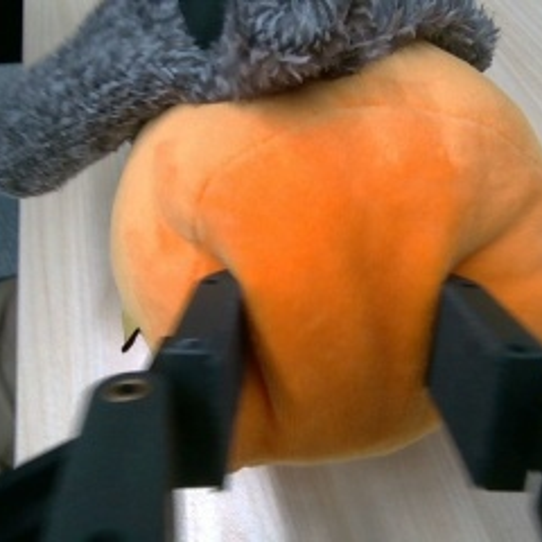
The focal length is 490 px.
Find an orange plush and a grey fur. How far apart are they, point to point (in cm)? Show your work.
Orange plush: at (351, 186), depth ≈ 8.3 cm
Grey fur: at (132, 68), depth ≈ 11.6 cm
Offset across the image ≈ 5.8 cm
Depth offset = 11.6 - 8.3 = 3.3 cm
Distance = √(offset across the image² + depth offset²) = √(5.8² + 3.3²) = 6.7 cm
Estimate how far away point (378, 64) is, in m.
0.09
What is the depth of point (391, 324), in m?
0.09
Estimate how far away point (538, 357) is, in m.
0.07
